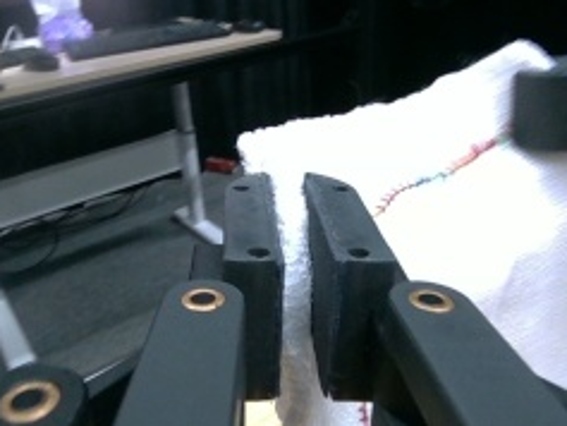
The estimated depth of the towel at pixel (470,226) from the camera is 0.13 meters.
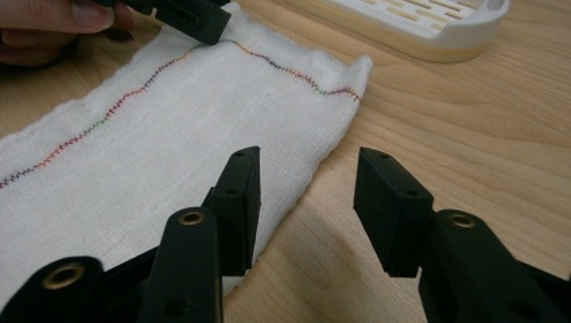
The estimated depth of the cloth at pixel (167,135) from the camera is 0.15 meters.
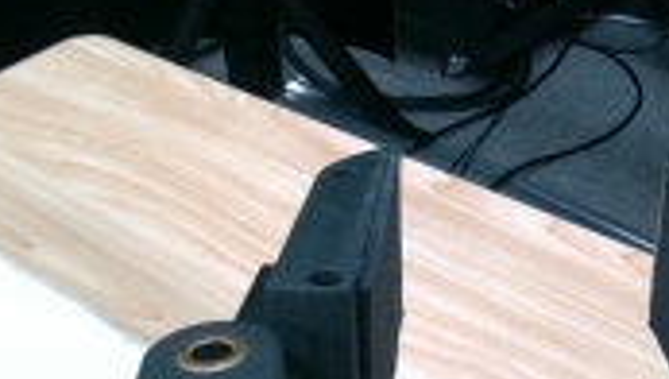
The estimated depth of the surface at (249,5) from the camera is 1.52 meters.
